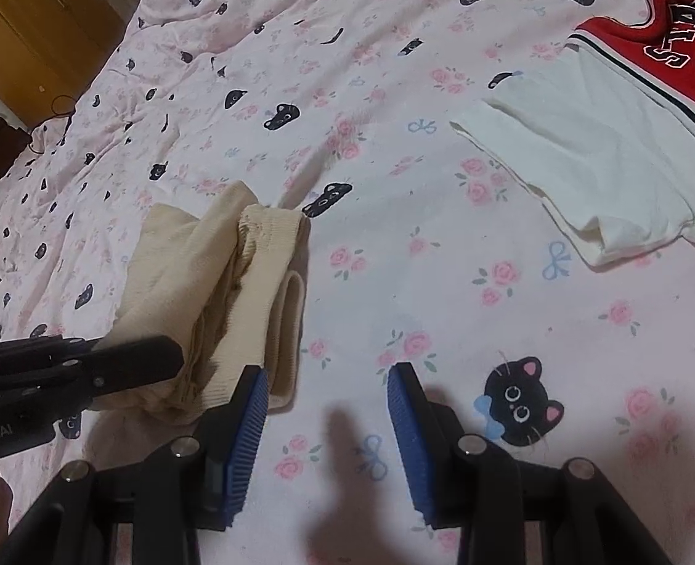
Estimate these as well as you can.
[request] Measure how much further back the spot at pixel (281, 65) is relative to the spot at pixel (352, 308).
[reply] Approximately 0.200 meters.
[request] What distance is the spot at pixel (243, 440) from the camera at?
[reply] About 0.084 meters from the camera.
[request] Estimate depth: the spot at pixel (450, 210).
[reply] It's about 0.180 meters away.
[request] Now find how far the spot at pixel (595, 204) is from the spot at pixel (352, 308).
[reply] About 0.123 meters apart.
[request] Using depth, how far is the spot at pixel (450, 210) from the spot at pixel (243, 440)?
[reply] Looks like 0.143 meters.
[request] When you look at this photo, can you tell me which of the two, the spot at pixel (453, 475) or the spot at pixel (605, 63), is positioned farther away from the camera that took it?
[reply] That's the spot at pixel (605, 63).
